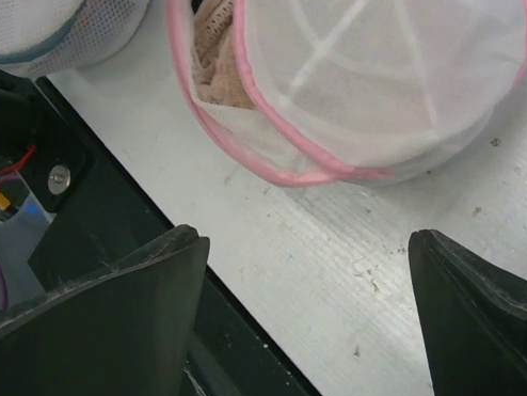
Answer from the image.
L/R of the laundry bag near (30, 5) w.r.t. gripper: Left.
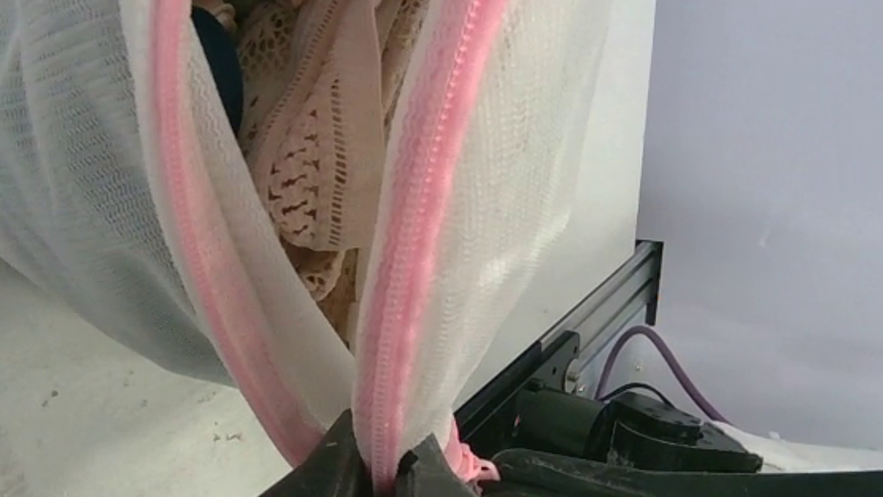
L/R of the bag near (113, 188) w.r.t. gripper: Left.
